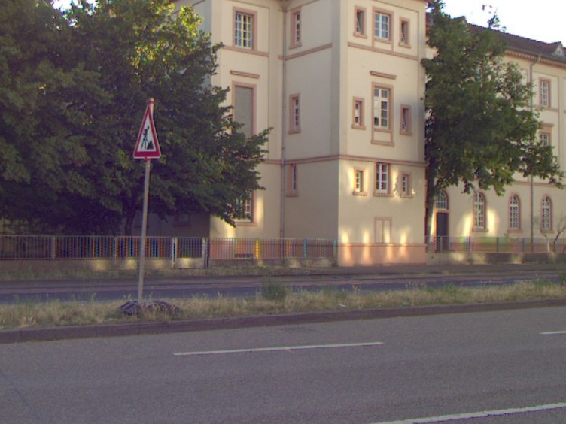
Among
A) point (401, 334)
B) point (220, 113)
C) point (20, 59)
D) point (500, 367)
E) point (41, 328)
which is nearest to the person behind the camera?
point (500, 367)

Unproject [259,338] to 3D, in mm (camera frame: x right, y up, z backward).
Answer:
(-318, -1533, -9402)

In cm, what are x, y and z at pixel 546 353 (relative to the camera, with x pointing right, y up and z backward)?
(297, -158, -913)

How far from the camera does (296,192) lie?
117ft

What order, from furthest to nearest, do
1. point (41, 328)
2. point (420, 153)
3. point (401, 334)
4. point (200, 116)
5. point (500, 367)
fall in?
1. point (420, 153)
2. point (200, 116)
3. point (401, 334)
4. point (41, 328)
5. point (500, 367)

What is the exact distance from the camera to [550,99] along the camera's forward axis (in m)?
53.5

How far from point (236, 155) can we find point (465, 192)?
20759 mm

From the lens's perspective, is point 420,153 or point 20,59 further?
point 420,153

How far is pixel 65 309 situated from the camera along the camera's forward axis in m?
9.82

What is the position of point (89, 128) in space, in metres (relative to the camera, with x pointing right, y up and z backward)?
(-6.60, 2.74, -24.56)

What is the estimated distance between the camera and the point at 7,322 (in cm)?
878

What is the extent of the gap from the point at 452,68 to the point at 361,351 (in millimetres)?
33918

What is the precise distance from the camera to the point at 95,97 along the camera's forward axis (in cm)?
2335

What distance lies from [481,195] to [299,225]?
17013 mm

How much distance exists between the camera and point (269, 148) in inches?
1428

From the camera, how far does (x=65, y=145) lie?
878 inches

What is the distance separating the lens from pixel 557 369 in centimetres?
823

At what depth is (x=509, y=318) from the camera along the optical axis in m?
12.4

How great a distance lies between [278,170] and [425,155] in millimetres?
8209

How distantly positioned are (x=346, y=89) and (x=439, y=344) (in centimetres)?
2583

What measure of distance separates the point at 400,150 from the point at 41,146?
19694 millimetres

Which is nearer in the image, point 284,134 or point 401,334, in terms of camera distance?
point 401,334

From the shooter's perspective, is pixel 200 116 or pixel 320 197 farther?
pixel 320 197
